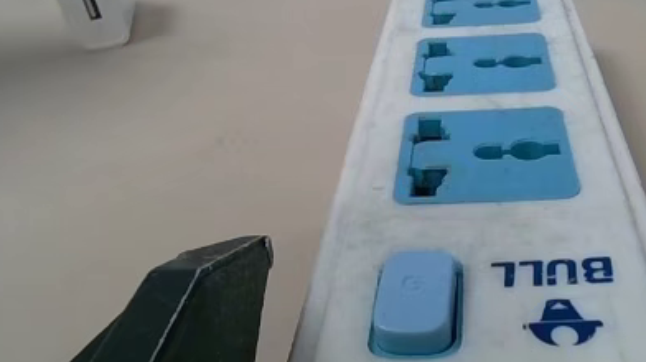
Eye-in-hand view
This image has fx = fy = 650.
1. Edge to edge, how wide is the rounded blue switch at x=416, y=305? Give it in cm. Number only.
1.1
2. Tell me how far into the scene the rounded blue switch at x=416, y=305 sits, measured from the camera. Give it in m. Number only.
0.088
